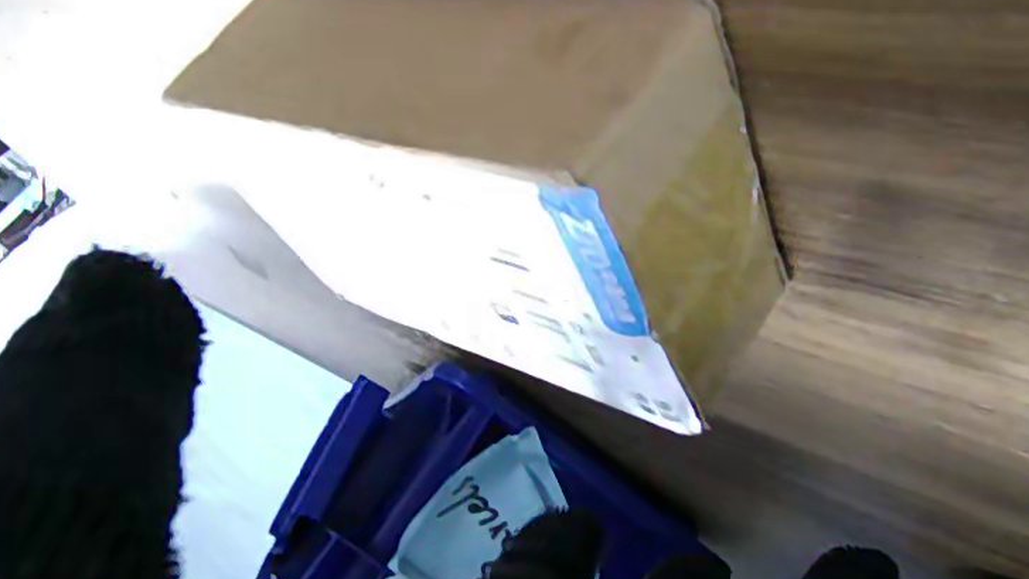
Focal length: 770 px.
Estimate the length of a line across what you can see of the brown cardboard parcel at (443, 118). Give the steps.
Real size: about 14.2 cm
Endpoints: (223, 33), (776, 247)
Size in pixels = sqrt((776 - 223)^2 + (247 - 33)^2) = 593 px
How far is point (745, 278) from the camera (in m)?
0.160
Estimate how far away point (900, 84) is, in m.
0.120
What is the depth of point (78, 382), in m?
0.069
